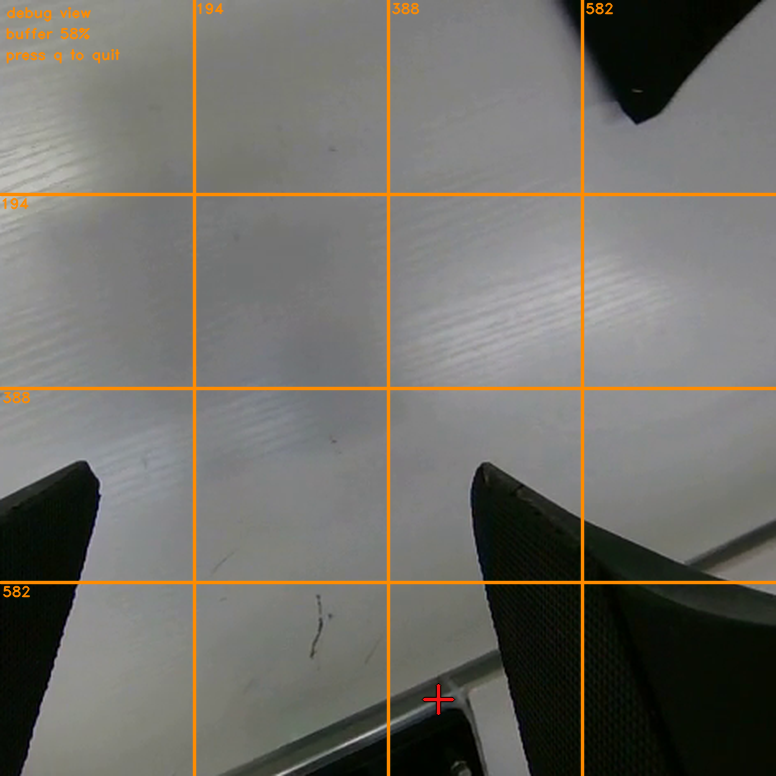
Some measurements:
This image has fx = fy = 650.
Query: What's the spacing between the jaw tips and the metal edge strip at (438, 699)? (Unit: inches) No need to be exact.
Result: about 11 inches
